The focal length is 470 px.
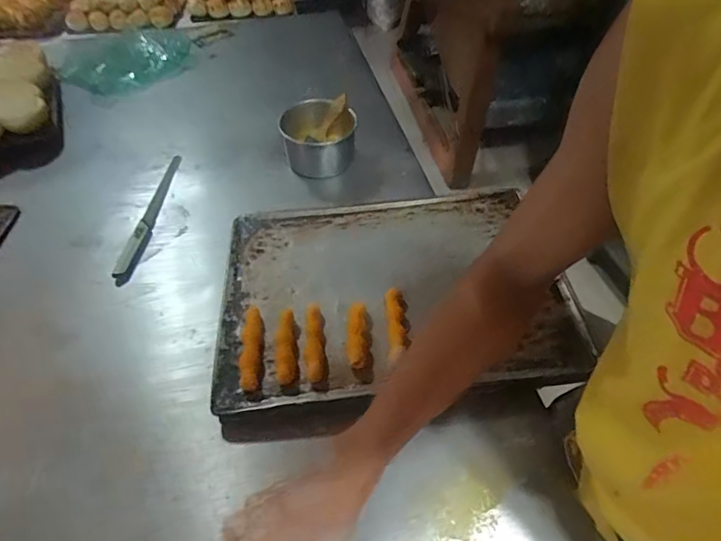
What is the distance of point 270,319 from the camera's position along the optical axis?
2.034ft

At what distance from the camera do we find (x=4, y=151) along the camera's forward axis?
933mm

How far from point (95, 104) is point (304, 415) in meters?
0.933

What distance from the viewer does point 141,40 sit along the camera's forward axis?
1.179 metres

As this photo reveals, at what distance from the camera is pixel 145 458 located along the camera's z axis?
20.81 inches

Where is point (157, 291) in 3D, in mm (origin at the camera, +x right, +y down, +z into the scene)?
(-299, 31, 694)

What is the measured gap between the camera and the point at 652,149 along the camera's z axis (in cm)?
23.8

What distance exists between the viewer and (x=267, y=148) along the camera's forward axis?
0.954 meters

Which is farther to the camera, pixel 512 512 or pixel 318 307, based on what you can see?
pixel 318 307

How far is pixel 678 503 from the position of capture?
289 mm

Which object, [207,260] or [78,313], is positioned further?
[207,260]

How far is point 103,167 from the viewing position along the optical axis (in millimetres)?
902

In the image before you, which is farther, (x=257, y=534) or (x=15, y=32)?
(x=15, y=32)

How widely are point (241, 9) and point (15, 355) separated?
1328mm

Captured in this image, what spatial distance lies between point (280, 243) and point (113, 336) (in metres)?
0.260

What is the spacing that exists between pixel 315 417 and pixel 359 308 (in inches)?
5.62

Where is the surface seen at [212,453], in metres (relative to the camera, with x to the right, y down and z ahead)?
(-0.167, 0.206, 0.529)

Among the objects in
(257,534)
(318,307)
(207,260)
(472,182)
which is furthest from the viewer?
(472,182)

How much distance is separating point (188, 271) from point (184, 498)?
1.111 ft

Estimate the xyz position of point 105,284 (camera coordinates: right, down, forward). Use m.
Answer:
(-0.377, 0.020, 0.699)

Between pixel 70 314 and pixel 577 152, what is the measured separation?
676 millimetres

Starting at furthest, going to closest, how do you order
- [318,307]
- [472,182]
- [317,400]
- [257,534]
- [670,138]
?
[472,182], [318,307], [317,400], [257,534], [670,138]

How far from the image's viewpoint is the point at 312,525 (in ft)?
1.276
